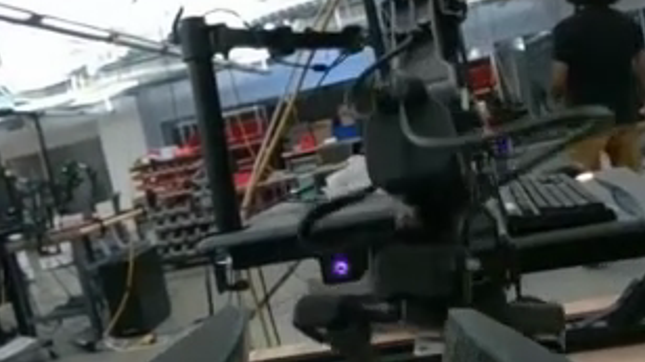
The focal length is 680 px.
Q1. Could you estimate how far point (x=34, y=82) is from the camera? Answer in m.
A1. roughly 4.814 metres

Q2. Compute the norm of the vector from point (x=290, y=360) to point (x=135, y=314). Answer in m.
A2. roughly 3.462 metres

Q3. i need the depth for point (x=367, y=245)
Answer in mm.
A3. roughly 464 millimetres

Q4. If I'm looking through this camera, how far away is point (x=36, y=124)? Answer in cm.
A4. roughly 465.4 centimetres

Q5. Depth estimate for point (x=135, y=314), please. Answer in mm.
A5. roughly 4052 millimetres

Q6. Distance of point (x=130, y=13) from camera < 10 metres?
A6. yes

